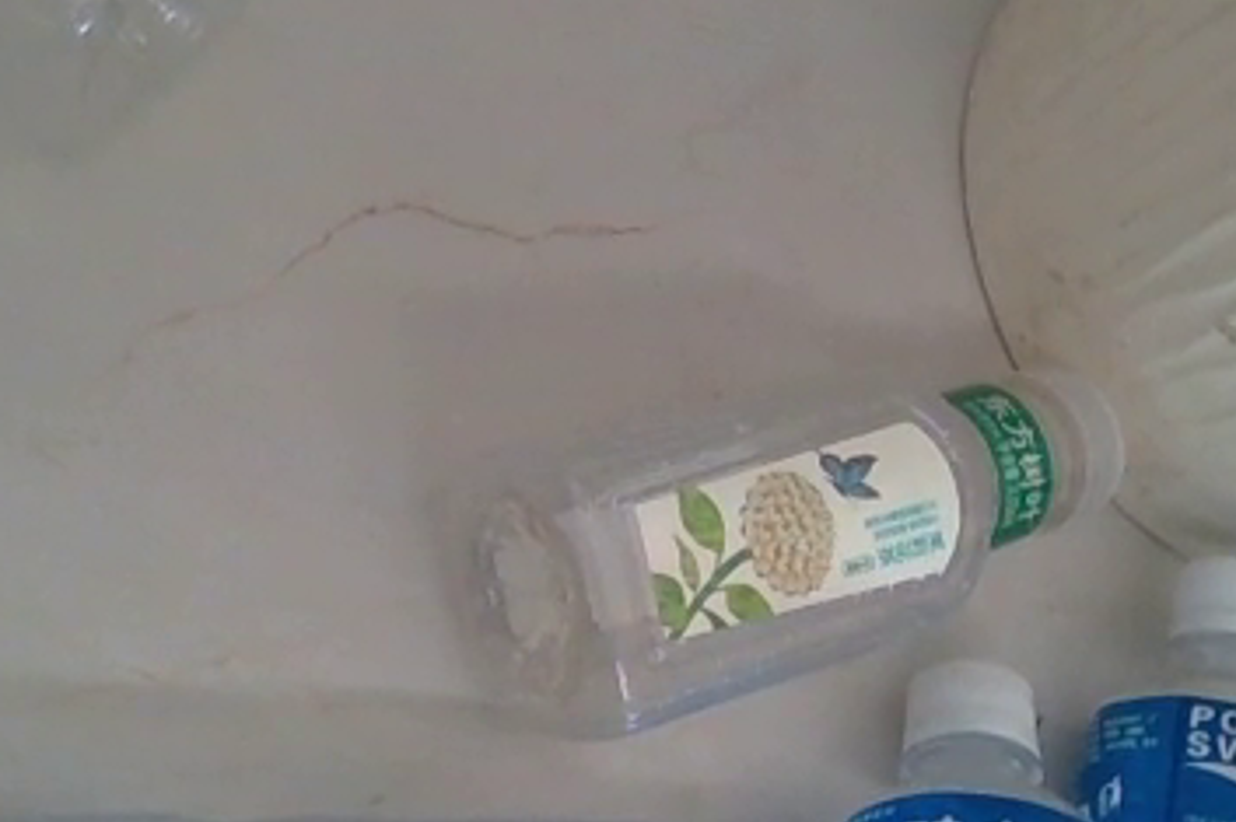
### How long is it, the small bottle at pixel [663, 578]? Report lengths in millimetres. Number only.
159

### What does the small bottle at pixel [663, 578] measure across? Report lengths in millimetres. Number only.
50

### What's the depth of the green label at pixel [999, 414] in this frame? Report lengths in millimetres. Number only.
321

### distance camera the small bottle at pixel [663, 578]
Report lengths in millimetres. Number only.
251

